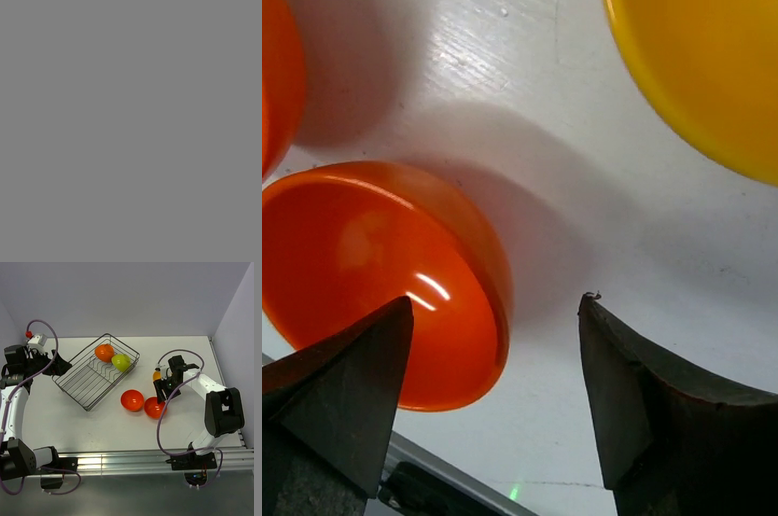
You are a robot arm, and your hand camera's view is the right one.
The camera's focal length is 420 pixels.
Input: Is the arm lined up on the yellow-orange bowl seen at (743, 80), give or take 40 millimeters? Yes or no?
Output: No.
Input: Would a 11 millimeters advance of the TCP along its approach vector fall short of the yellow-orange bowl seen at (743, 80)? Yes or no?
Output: Yes.
